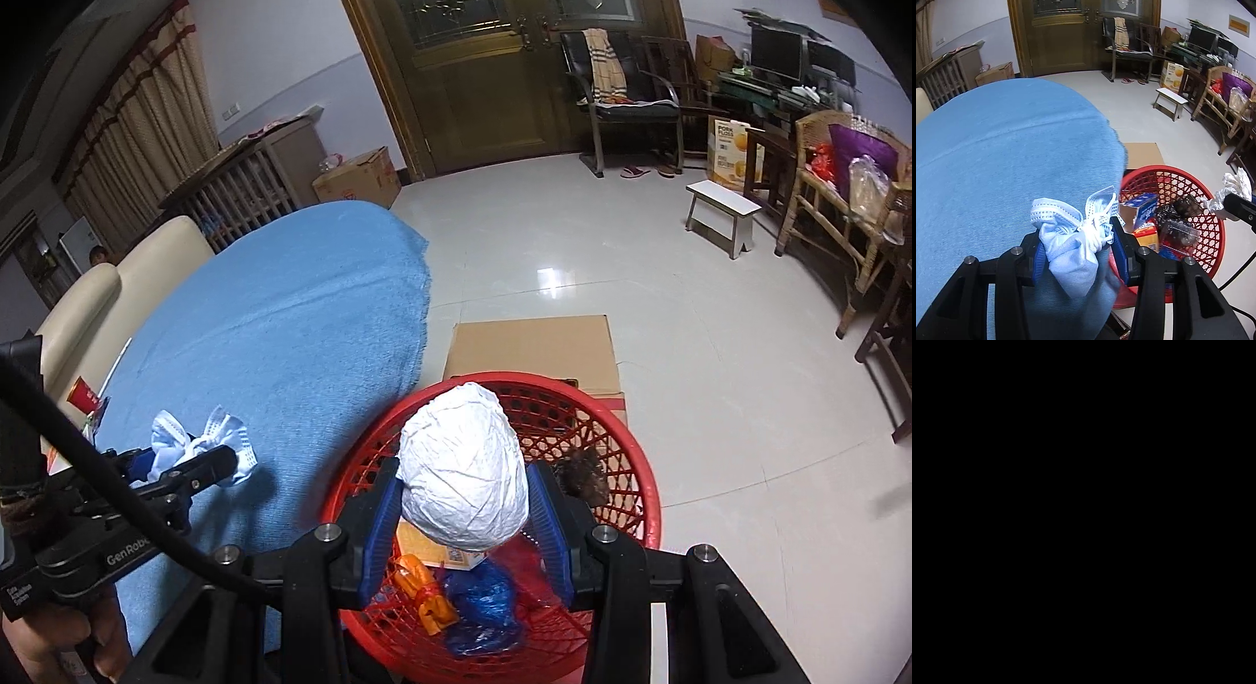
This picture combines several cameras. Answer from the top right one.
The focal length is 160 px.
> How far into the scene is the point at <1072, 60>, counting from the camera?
203.1 centimeters
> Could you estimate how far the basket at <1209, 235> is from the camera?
23.9 centimeters
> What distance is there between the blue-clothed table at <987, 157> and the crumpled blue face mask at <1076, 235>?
21.7 centimeters
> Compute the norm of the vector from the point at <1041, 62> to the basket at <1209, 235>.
260.4 centimeters
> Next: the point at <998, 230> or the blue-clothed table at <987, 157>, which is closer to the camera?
the point at <998, 230>
